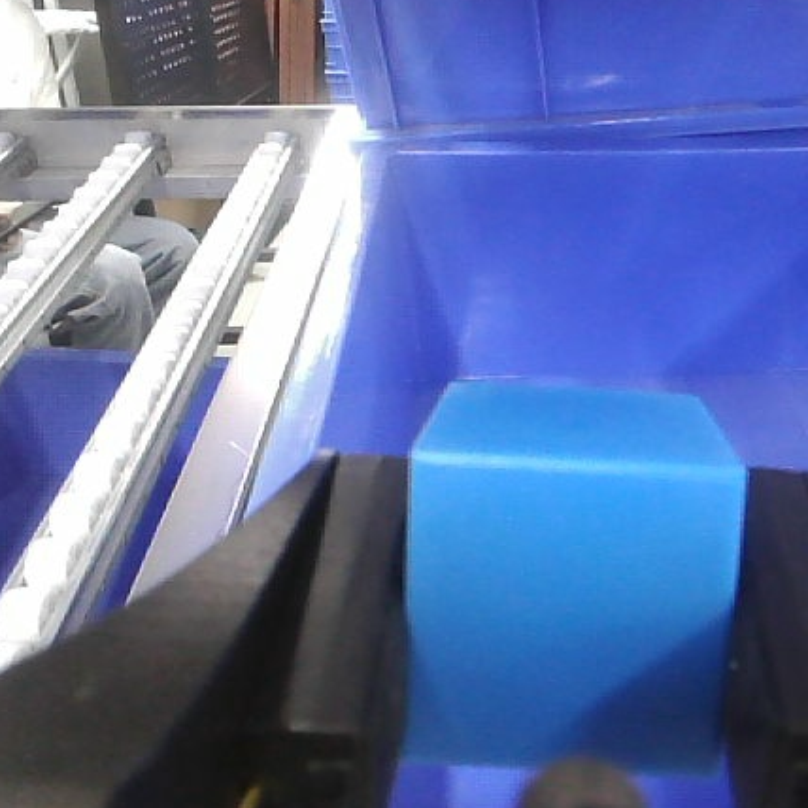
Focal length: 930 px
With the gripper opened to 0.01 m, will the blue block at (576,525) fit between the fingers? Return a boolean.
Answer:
false
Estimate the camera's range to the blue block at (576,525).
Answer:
0.096 m
